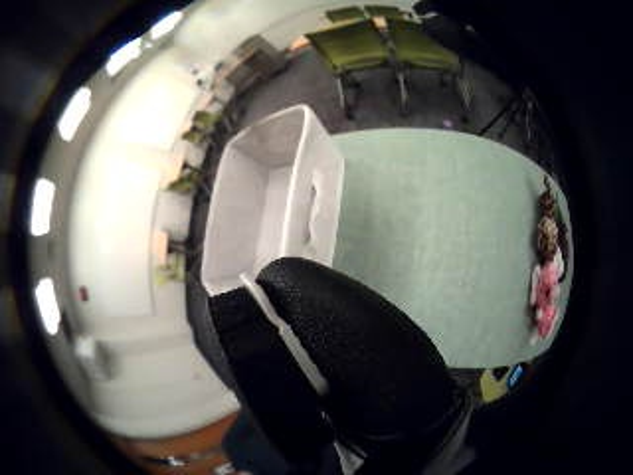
Prompt: Depth estimate for point <357, 119>, please.
Response: ~38.7 inches

Prompt: Say the depth of point <287, 242>.
Response: ~7.0 inches

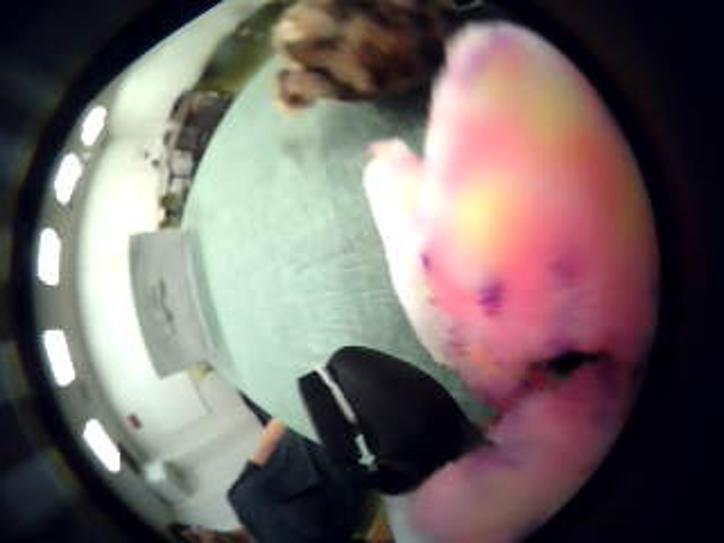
Prompt: Depth estimate for point <170, 302>, please.
Response: ~11.7 inches

Prompt: Say the depth of point <166, 256>.
Response: ~12.1 inches

